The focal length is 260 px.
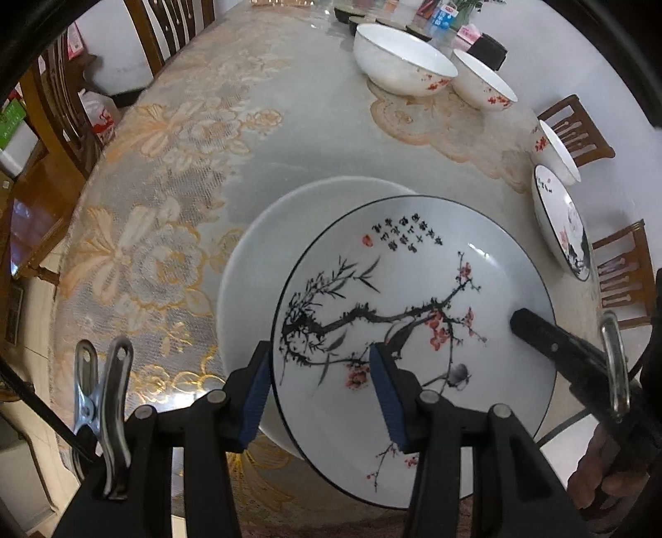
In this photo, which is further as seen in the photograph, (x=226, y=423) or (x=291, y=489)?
(x=291, y=489)

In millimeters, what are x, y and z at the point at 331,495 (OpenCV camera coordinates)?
(7, 147, 129)

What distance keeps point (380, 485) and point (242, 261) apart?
0.13 m

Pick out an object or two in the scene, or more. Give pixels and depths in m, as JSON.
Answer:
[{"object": "plum branch", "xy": [401, 317], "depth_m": 0.142}, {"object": "plain white plate", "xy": [265, 257], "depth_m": 0.136}]

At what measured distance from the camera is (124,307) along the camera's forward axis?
0.13 meters

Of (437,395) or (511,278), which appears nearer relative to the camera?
(437,395)

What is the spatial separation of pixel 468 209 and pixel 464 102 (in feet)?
0.97

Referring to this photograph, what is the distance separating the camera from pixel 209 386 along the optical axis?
13.3 cm

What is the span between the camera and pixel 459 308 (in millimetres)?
146

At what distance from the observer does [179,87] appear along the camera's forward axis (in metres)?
0.18

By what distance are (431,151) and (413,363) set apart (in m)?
0.21

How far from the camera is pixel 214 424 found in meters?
0.06

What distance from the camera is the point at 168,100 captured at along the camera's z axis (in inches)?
6.74

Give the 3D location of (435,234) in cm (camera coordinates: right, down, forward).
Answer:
(7.3, -3.1, 14.9)

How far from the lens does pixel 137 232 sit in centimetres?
14.3

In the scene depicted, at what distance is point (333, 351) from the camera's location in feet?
0.43

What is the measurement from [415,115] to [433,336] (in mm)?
242

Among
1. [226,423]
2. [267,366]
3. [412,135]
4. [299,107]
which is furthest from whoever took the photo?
[412,135]
